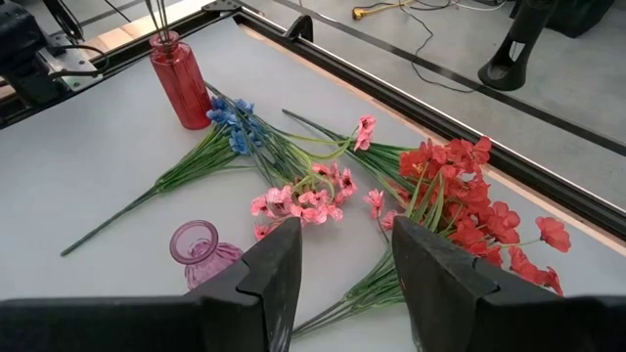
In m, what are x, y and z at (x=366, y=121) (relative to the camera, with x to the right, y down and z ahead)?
(0.059, -0.069, 0.388)

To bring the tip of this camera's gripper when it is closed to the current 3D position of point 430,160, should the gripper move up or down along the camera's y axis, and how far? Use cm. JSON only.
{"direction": "up", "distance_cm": 3.6}

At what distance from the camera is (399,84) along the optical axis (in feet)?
6.357

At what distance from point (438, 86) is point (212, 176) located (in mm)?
1812

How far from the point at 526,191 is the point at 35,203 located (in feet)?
2.053

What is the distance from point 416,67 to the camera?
2.031 meters

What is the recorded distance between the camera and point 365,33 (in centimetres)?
229.9

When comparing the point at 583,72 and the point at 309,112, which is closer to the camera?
the point at 309,112

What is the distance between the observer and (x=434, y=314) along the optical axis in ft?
0.243

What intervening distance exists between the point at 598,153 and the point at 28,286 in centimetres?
211.8

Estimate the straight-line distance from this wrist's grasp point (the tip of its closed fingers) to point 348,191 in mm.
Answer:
269

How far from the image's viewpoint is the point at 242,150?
43.1cm

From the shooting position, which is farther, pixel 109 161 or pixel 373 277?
pixel 109 161

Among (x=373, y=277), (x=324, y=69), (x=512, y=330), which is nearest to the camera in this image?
(x=512, y=330)

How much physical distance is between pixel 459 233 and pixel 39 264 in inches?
17.96

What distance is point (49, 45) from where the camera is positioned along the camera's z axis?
48.0 cm

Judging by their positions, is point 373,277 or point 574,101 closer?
point 373,277

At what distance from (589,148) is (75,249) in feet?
6.796

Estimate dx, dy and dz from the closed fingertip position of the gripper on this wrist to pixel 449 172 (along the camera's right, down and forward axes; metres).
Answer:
(0.116, -0.024, 0.194)

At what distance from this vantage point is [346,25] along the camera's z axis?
236.7cm

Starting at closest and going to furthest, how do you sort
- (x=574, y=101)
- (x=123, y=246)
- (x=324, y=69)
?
(x=123, y=246)
(x=324, y=69)
(x=574, y=101)

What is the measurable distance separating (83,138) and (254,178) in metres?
0.277

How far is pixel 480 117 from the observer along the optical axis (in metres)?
1.740

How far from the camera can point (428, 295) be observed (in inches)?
3.02

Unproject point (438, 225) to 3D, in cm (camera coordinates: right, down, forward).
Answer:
(12.3, 4.8, 32.1)

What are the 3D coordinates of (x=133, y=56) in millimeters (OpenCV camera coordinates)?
(-349, -231, 593)

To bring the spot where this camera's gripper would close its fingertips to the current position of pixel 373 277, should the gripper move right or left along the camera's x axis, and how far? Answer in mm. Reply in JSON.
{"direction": "right", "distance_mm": 45}
